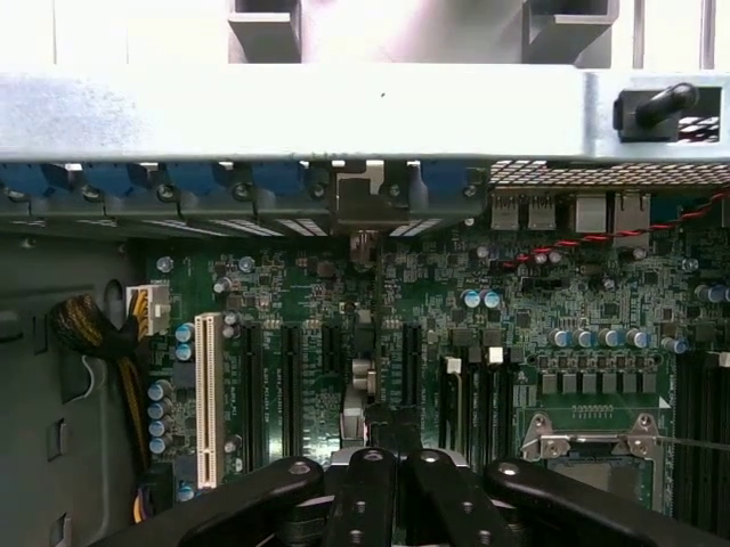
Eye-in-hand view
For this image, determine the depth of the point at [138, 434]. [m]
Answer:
0.223 m
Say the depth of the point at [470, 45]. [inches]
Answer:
9.5 in
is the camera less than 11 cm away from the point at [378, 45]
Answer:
No
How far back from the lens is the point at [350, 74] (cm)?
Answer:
7.9 cm
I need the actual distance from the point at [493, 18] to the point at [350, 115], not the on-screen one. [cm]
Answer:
21.1 cm
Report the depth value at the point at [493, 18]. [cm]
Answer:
24.2 cm
